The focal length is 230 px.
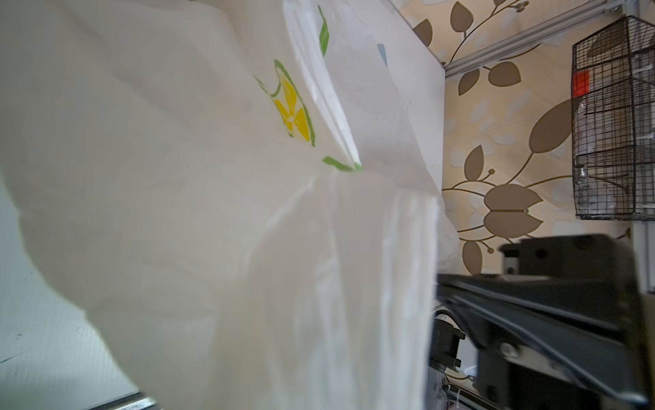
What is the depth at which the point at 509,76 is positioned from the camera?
0.707 m

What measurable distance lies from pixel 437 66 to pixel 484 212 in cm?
46.9

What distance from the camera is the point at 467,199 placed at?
0.769 m

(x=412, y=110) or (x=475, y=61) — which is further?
(x=475, y=61)

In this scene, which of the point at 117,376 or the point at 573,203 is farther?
the point at 573,203

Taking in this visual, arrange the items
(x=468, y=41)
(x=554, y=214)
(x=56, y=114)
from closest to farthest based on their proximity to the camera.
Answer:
1. (x=56, y=114)
2. (x=554, y=214)
3. (x=468, y=41)

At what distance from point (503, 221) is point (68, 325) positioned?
0.918m

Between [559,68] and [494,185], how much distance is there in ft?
1.069

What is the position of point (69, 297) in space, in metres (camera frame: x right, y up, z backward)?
(-0.243, -0.082, -0.215)

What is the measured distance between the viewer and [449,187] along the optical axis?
81.5 cm

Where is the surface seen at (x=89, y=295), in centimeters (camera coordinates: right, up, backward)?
(-22.9, -8.2, -22.1)

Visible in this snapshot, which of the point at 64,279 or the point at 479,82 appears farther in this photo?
the point at 479,82

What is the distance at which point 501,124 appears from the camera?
0.713m

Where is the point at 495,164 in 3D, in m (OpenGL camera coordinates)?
(0.533, 0.118, -0.719)

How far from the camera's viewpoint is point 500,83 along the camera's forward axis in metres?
0.722

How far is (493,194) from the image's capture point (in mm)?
718

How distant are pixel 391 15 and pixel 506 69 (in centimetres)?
43.0

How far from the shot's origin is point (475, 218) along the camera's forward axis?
751 mm

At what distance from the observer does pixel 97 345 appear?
8.72 inches

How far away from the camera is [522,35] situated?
26.19 inches

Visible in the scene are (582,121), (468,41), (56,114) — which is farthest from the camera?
(468,41)

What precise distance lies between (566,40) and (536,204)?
1.375 ft

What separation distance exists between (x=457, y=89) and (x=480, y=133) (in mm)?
181
